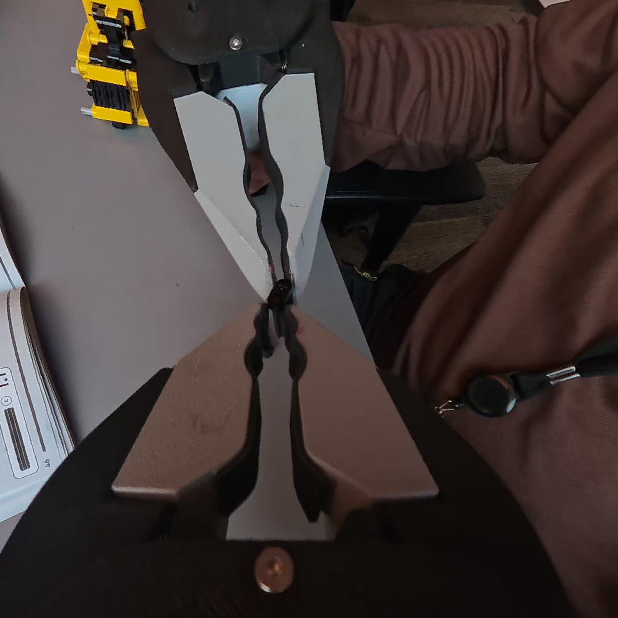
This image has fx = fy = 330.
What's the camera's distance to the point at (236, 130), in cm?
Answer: 15.1 centimetres.
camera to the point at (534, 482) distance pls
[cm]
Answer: 22.9 centimetres.
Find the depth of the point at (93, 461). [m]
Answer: 0.062 metres.
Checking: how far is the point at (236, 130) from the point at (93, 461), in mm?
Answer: 142 millimetres.
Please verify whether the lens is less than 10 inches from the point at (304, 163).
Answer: Yes.
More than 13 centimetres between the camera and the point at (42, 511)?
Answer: No.
